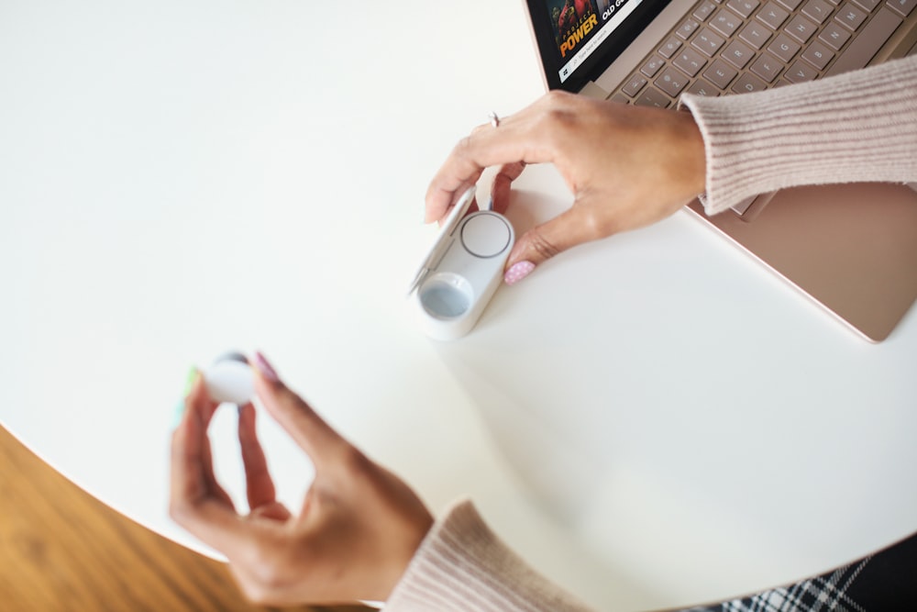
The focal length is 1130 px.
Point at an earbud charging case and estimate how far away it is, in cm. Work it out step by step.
Pixel: (460, 272)
Opposite edges: (433, 338), (488, 211)
Size in the image = sqrt((488 - 433)^2 + (338 - 211)^2) = 138 px
Physical size ≈ 6.8 cm
Distance = focal length * physical size / size in the image = 1130 * 6.8 / 138 = 55.7 cm
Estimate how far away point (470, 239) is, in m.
0.561
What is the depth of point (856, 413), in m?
0.556
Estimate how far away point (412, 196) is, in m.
0.594
